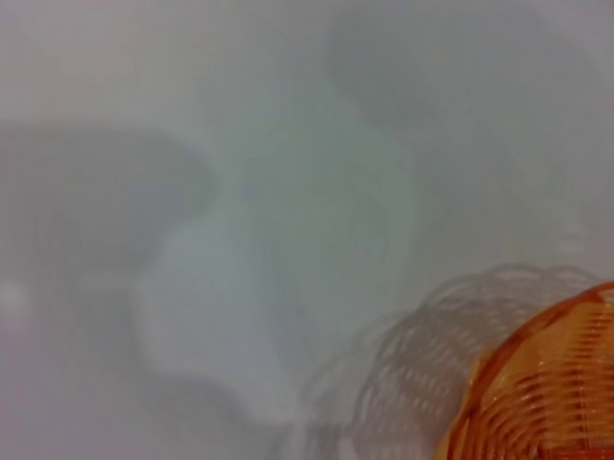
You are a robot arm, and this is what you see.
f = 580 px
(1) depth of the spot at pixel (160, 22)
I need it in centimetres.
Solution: 22.2
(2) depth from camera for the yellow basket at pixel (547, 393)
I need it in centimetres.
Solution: 22.7
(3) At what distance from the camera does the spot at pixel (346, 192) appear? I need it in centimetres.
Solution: 23.5
